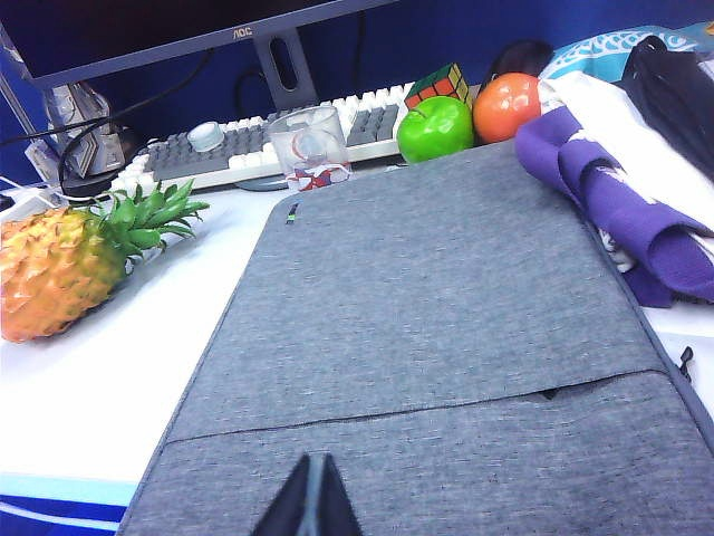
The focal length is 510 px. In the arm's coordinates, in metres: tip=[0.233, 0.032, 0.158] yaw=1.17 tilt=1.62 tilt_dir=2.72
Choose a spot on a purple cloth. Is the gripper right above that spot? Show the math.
Purple cloth: at (637, 213)
Going straight down, the gripper lands: below the picture
Offset right in the picture ~ 0.150 m
Offset up in the picture ~ 0.211 m
Picture right, in the arm's axes = (cos(yaw), sin(yaw)) = (cos(1.17), sin(1.17)) = (0.390, 0.921)
Picture up, in the arm's axes = (-sin(yaw), cos(yaw)) = (-0.921, 0.390)
Move = offset right * picture right + offset up * picture up = 0.150 * (0.390, 0.921) + 0.211 * (-0.921, 0.390) = (-0.136, 0.220) m
Goal = tip + move = (0.233, 0.032) + (-0.136, 0.220) = (0.097, 0.252) m
Distance to move = sqrt((-0.136)**2 + 0.220**2) = 0.259 m
Lined up (within 0.02 m)? 0.259 >= 0.02, so no
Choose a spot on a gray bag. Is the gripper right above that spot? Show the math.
Gray bag: at (446, 336)
Going straight down, the gripper lands: below the picture
Offset right in the picture ~ 0.028 m
Offset up in the picture ~ 0.185 m
Picture right, in the arm's axes = (cos(yaw), sin(yaw)) = (cos(1.17), sin(1.17)) = (0.390, 0.921)
Picture up, in the arm's axes = (-sin(yaw), cos(yaw)) = (-0.921, 0.390)
Move = offset right * picture right + offset up * picture up = 0.028 * (0.390, 0.921) + 0.185 * (-0.921, 0.390) = (-0.159, 0.098) m
Goal = tip + move = (0.233, 0.032) + (-0.159, 0.098) = (0.074, 0.130) m
Distance to move = sqrt((-0.159)**2 + 0.098**2) = 0.187 m
Lined up (within 0.02 m)? 0.187 >= 0.02, so no
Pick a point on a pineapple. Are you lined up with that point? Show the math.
Pineapple: at (50, 268)
Going straight down, the gripper lands: below the picture
Offset right in the picture ~ -0.285 m
Offset up in the picture ~ 0.307 m
Picture right, in the arm's axes = (cos(yaw), sin(yaw)) = (cos(1.17), sin(1.17)) = (0.390, 0.921)
Picture up, in the arm's axes = (-sin(yaw), cos(yaw)) = (-0.921, 0.390)
Move = offset right * picture right + offset up * picture up = -0.285 * (0.390, 0.921) + 0.307 * (-0.921, 0.390) = (-0.394, -0.143) m
Goal = tip + move = (0.233, 0.032) + (-0.394, -0.143) = (-0.161, -0.111) m
Distance to move = sqrt((-0.394)**2 + (-0.143)**2) = 0.419 m
Lined up (within 0.02 m)? 0.419 >= 0.02, so no
